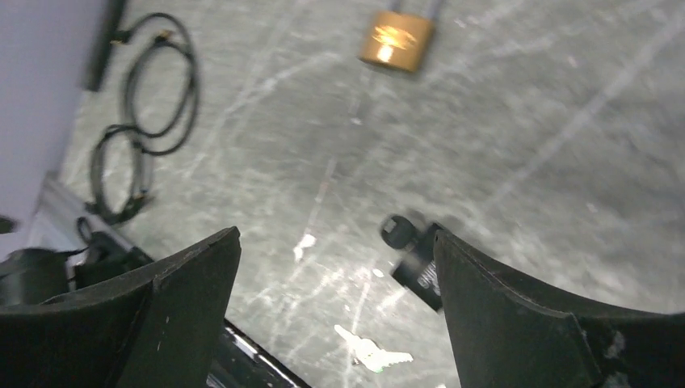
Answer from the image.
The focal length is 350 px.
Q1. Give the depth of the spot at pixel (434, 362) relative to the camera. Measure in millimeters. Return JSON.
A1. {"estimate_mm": 287}

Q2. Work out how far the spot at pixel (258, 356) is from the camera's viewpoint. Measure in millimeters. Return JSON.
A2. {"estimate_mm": 371}

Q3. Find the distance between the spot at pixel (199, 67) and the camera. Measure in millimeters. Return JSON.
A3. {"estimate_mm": 445}

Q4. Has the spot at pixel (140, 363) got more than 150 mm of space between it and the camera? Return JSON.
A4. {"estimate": false}

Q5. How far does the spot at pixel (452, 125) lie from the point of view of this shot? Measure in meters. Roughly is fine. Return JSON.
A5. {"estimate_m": 0.29}

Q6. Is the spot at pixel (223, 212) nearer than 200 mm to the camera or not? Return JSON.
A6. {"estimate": false}

